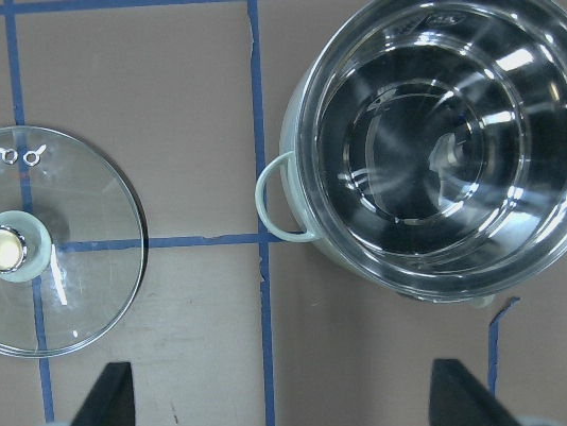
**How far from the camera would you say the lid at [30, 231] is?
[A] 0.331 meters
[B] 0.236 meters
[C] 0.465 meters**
C

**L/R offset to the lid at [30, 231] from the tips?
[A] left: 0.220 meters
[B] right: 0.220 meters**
A

